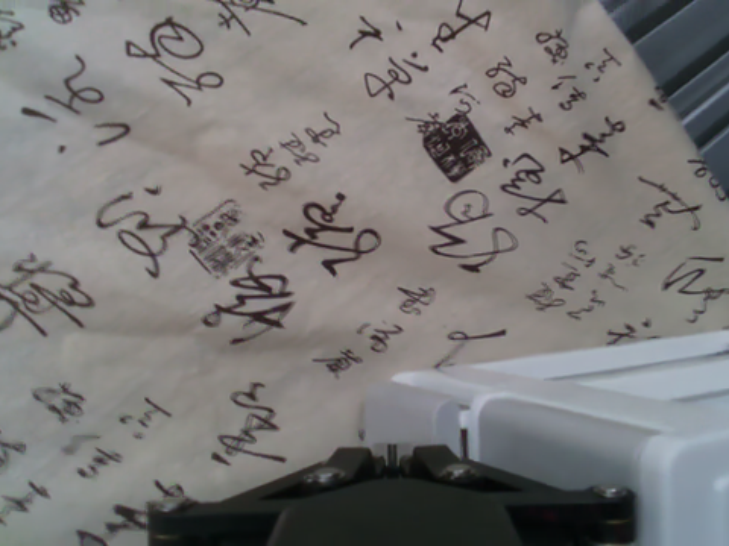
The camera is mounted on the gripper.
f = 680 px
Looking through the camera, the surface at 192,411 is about 31.6 cm away.
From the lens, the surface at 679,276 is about 39.4 cm away.
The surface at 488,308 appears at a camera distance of 36.1 cm.
